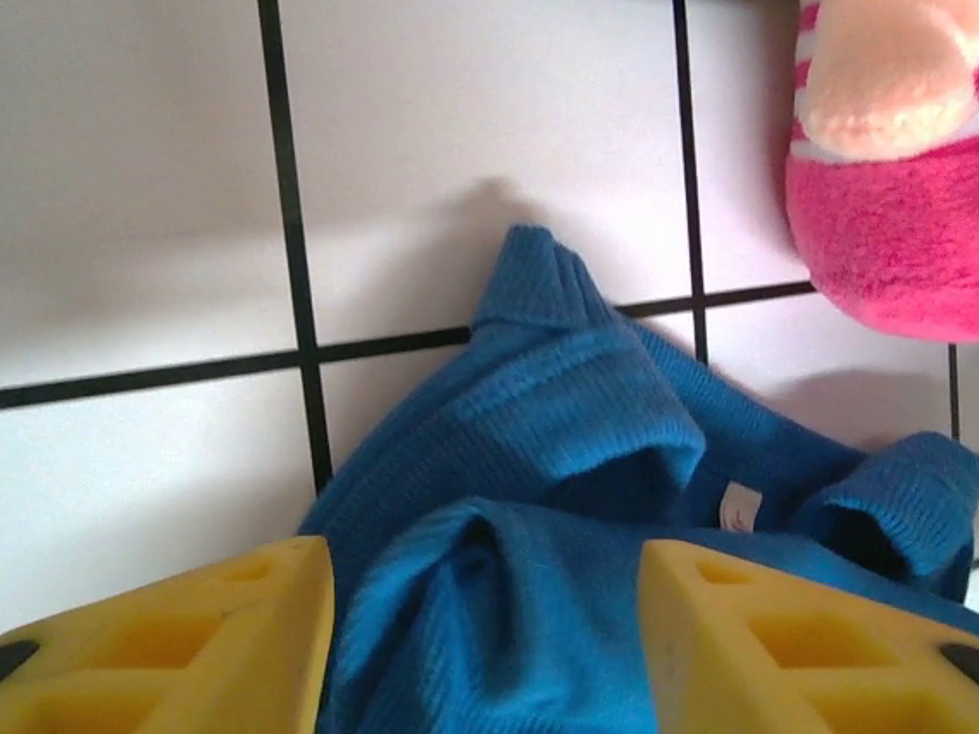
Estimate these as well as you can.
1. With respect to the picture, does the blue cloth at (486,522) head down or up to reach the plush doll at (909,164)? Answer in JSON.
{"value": "up"}
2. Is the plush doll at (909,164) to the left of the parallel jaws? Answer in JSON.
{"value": false}
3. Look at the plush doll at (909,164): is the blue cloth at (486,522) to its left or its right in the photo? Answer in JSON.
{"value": "left"}
